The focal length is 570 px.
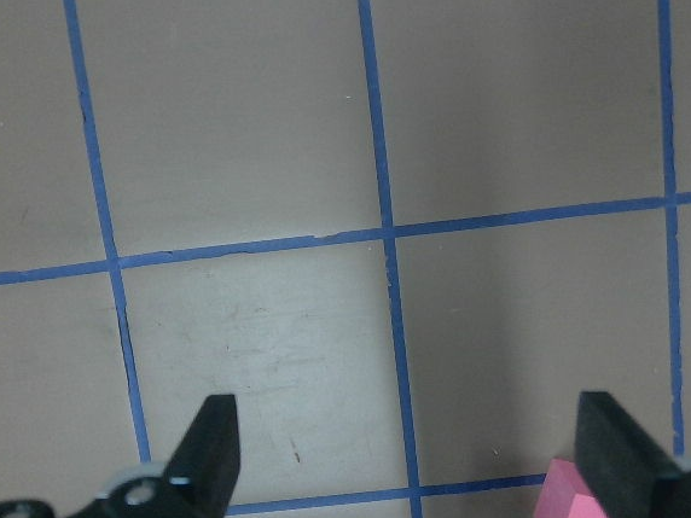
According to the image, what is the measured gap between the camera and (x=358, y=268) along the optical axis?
483 millimetres

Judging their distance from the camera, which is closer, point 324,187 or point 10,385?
point 324,187

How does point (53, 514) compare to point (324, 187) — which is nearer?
point (53, 514)

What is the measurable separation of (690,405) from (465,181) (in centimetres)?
28.2

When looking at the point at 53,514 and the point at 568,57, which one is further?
the point at 568,57

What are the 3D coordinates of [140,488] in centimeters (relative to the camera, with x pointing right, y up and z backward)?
(-3.6, -4.0, -10.0)

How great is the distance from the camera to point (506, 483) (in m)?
0.501

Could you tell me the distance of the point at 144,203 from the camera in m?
0.485

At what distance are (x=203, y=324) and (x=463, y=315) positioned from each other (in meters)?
0.226

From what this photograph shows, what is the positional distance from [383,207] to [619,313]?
0.731 feet

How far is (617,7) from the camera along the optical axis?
1.467 ft

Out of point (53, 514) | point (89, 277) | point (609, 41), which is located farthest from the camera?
point (89, 277)

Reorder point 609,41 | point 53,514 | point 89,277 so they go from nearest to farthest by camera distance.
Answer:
point 53,514, point 609,41, point 89,277

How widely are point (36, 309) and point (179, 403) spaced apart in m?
0.148

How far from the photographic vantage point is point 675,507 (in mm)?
91

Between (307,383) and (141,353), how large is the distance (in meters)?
0.148

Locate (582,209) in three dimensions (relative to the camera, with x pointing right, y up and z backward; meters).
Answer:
(0.199, 0.042, -0.468)

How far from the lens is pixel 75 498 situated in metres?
0.522

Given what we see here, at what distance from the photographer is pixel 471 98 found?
18.16 inches

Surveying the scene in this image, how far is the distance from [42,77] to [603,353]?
1.729 feet

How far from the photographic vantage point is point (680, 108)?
0.454 metres

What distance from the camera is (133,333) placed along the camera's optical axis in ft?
1.639

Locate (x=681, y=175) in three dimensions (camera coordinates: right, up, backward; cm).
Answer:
(28.0, 7.0, -46.1)
